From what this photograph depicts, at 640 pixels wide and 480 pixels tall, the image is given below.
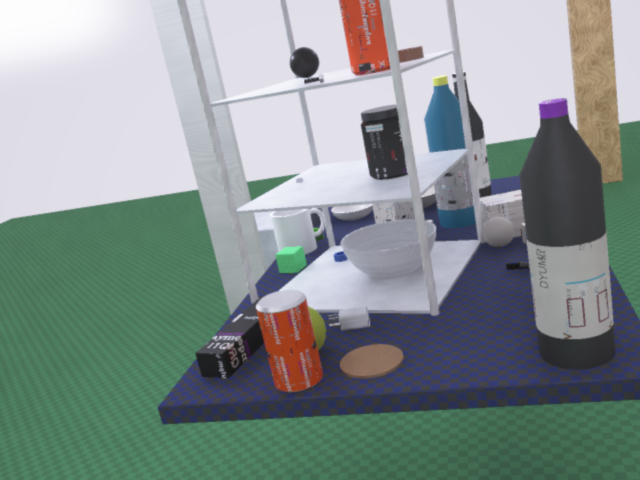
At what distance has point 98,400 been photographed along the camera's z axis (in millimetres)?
2347

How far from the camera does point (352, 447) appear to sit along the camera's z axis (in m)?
1.773

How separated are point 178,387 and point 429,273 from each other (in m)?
0.401

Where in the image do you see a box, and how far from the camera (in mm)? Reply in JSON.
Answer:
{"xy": [231, 345], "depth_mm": 937}

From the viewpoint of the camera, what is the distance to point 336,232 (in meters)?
1.526

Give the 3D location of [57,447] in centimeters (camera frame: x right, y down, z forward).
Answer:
(-84.0, 66.4, 208.7)

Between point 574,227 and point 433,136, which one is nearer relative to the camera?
point 574,227

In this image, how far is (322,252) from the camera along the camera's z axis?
140.1 centimetres

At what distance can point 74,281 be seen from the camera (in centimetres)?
391.7

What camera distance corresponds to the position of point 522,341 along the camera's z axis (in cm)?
86.0

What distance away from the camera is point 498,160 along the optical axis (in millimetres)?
4749

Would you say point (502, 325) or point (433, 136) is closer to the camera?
point (502, 325)

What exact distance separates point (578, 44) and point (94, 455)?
3054 mm

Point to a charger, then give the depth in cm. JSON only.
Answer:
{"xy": [351, 318], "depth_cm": 98.9}

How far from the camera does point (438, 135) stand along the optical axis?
52.23 inches

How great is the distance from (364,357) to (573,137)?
0.394 m

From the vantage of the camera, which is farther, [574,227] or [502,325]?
[502,325]

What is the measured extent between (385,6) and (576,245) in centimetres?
39.7

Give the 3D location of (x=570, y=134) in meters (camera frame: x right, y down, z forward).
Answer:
(0.274, -0.115, 0.713)
